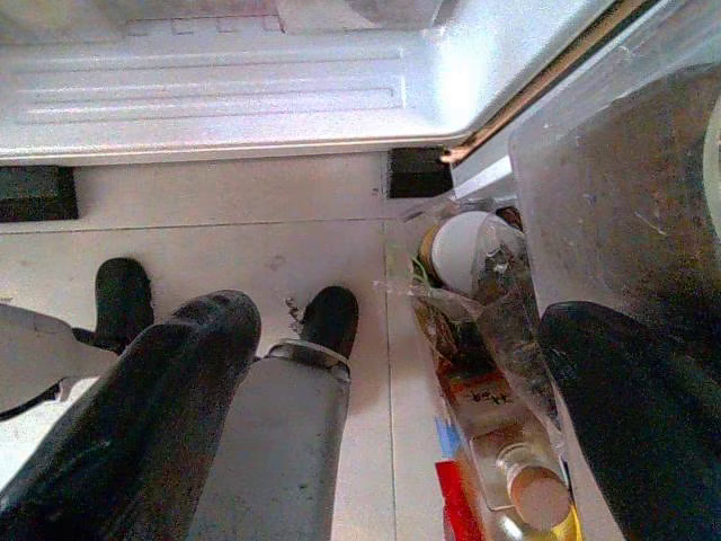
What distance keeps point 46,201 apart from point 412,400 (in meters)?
0.55

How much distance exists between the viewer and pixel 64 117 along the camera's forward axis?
0.50 metres

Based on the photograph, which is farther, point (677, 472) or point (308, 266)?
point (308, 266)

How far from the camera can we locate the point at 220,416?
86mm

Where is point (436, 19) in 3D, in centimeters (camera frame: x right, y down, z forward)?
(7.7, -25.3, 46.7)

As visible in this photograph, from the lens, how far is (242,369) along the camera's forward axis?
10.1 centimetres

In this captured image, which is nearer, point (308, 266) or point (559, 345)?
point (559, 345)

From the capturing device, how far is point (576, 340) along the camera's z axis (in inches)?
3.44

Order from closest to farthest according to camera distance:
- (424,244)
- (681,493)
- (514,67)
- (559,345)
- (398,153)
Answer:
(681,493) < (559,345) < (514,67) < (424,244) < (398,153)

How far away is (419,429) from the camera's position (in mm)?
648

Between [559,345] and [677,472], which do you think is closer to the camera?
[677,472]

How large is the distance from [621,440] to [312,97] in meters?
0.48

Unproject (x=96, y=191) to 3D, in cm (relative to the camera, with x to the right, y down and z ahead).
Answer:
(-35.5, -10.0, 60.6)

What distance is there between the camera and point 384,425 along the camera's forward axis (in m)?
0.65

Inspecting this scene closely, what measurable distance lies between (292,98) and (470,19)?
0.20 meters

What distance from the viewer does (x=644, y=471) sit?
0.07 metres

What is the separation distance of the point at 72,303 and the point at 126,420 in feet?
2.19

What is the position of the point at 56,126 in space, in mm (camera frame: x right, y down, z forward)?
(-339, -154, 503)

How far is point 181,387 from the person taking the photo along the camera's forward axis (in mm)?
67

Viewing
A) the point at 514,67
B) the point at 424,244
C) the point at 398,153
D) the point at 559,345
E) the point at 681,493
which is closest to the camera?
the point at 681,493

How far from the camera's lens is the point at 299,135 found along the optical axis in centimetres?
51.0

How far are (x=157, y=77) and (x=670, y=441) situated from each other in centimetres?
55.4

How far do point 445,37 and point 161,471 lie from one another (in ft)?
1.66
